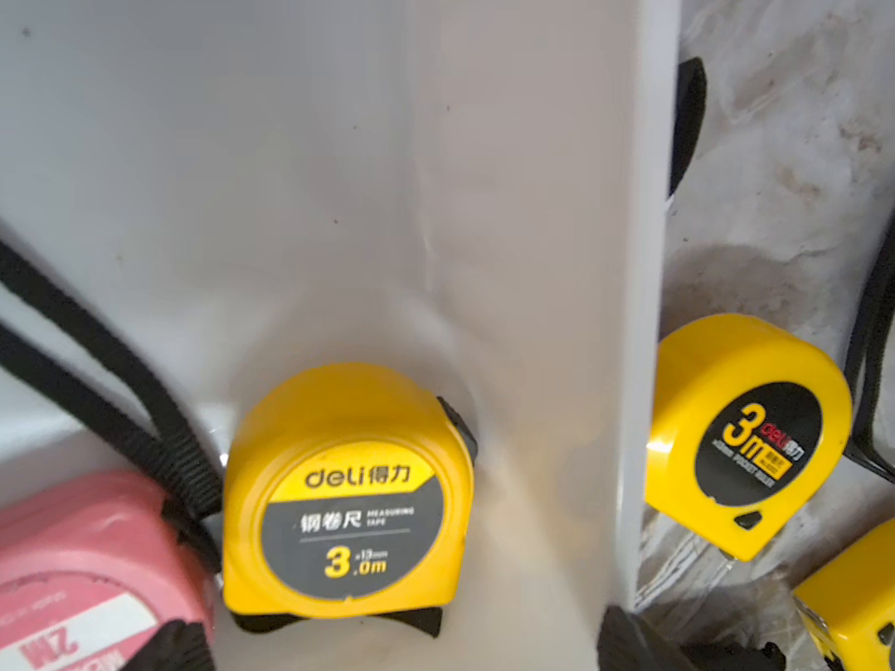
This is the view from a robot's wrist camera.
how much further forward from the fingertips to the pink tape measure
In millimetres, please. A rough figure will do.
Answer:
17
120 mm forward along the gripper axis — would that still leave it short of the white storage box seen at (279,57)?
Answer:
no
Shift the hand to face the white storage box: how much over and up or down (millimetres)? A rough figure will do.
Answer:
26 to the left, 83 up
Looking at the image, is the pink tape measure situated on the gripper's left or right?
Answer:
left
